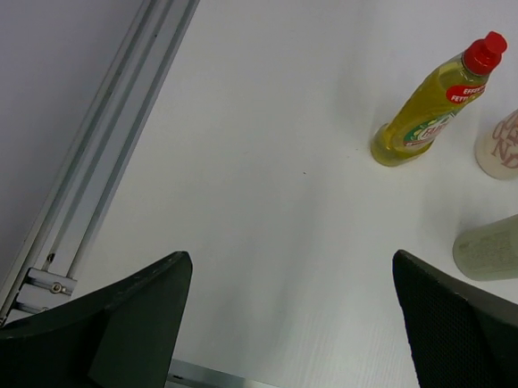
Judging by the image, how wide do you think the yellow bottle at (455, 84) is? Report lengths in cm. No need to be exact. Number only.
5
What's your best estimate of how long the yellow bottle at (455, 84) is? Report lengths in cm. No need to be exact. Number only.
20
Please report the distance between the lens and the red cap at (481, 57). Report lengths in cm. No need to be exact. Number only.
30
What's the length of the vector from the yellow bottle at (455, 84) to the red cap at (481, 57)? Report lengths in cm. No need to be exact. Number only.
3
